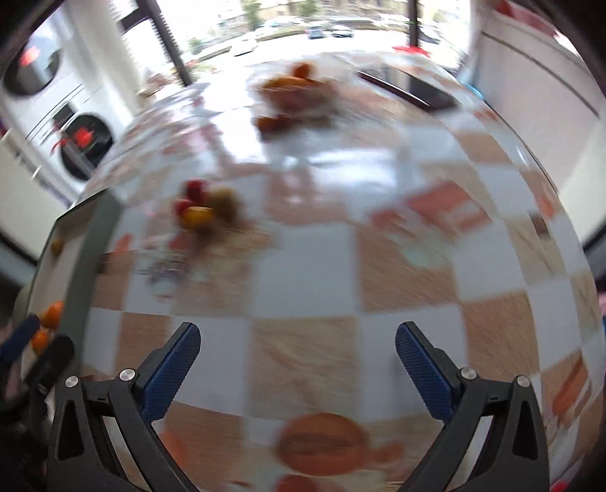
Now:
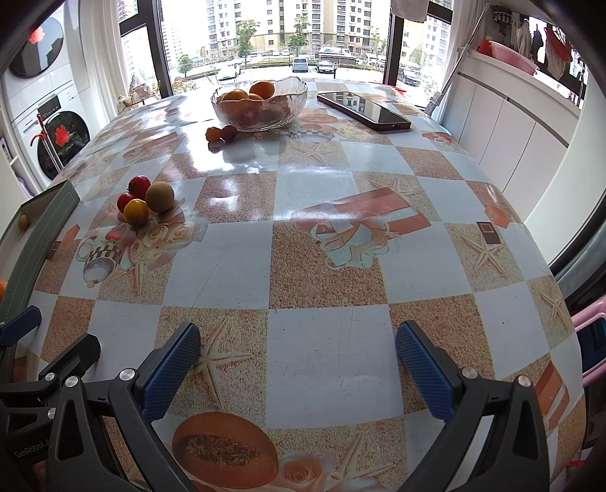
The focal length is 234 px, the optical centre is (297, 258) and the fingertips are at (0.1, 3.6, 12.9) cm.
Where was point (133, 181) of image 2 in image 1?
[185, 184]
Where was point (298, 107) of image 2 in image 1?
[344, 88]
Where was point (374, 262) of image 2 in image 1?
[445, 260]
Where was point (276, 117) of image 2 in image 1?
[324, 101]
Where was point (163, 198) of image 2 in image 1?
[225, 201]
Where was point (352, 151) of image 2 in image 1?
[408, 136]
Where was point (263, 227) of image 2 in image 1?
[338, 228]
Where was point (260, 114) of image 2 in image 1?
[306, 99]
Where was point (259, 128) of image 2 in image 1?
[306, 113]
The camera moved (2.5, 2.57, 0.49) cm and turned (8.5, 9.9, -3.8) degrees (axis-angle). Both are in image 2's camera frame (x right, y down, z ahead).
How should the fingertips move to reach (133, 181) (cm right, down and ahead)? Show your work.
Match in image 1: (185, 184)
Lens distortion: too large to triangulate
Estimated depth ~ 16.8 cm
Right of the camera ~ -15.1 cm
Down from the camera ~ -7.1 cm
From the fingertips = (right, down, depth) - fingertips = (-15.1, -7.1, 16.8) - (0.1, 3.6, 12.9) = (-15.2, -10.7, 3.9) cm
Between the fingers? no
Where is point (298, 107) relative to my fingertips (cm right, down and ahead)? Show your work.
Match in image 1: (344, 88)
Lens distortion: too large to triangulate
Estimated depth ~ 23.9 cm
Right of the camera ~ 0.1 cm
Down from the camera ~ -18.3 cm
From the fingertips = (right, down, depth) - fingertips = (0.1, -18.3, 23.9) - (0.1, 3.6, 12.9) = (0.0, -21.9, 11.0) cm
Between the fingers? no
